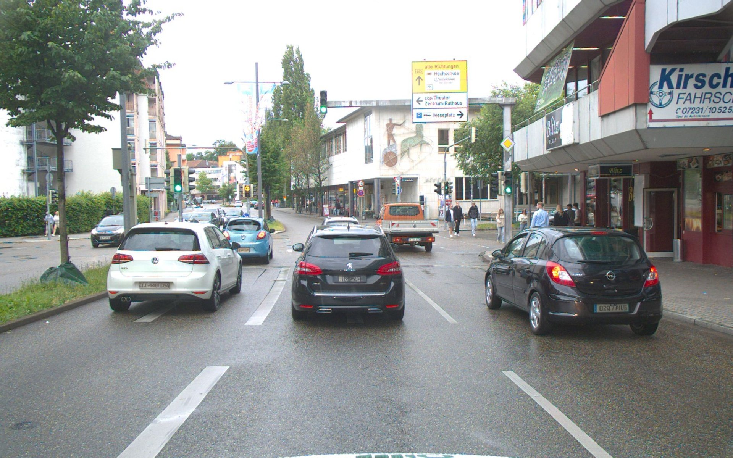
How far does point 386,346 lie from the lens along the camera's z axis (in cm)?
763

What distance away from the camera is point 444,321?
9582 mm

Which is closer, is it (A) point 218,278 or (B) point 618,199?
(A) point 218,278

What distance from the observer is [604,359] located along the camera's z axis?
784 centimetres

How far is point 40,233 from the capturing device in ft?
146

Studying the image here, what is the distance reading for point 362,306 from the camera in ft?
28.9

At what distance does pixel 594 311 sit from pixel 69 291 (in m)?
9.60

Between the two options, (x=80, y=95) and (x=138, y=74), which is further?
(x=138, y=74)

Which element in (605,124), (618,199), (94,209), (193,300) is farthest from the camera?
(94,209)

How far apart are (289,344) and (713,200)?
13991mm

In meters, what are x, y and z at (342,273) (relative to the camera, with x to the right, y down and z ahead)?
(-0.44, 0.65, 8.85)

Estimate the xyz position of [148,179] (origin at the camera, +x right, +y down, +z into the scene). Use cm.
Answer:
(-2432, -476, 6684)

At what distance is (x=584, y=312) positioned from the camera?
315 inches

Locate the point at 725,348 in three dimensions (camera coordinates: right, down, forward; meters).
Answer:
(4.45, 1.48, 7.77)

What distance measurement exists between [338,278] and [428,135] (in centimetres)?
4832

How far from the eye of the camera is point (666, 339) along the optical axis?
8220 mm

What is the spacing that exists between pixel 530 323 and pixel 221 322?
4.77 m

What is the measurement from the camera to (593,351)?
7584 millimetres

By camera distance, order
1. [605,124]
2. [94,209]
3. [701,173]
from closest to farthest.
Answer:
[605,124] → [701,173] → [94,209]

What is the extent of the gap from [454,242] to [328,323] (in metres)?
21.7

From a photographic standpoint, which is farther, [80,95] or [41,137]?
[41,137]

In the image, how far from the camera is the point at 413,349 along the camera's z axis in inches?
298

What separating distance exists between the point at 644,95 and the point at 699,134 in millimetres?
1580
